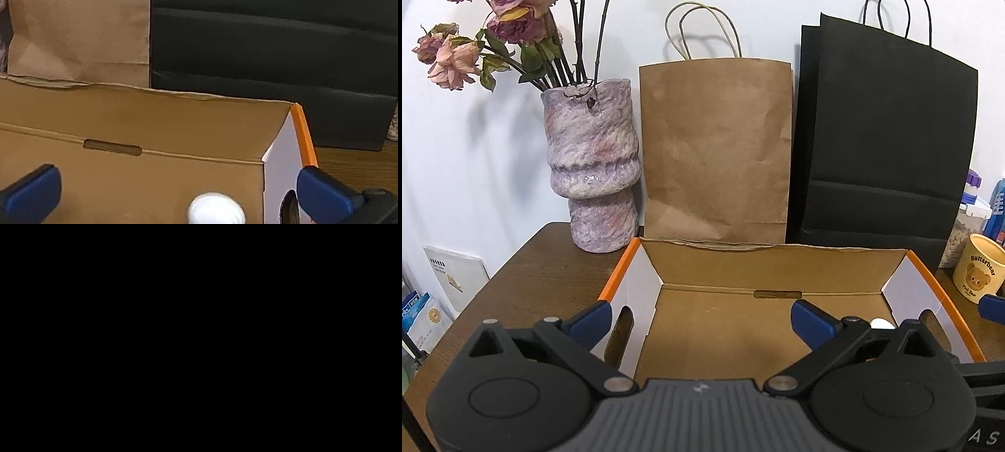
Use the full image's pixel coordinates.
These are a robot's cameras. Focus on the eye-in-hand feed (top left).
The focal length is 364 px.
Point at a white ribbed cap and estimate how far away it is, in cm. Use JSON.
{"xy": [215, 221], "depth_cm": 25.0}
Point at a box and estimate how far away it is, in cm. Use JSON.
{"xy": [303, 130], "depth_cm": 25.8}
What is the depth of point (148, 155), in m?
0.34
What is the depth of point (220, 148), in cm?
32.8
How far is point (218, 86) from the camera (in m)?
0.36
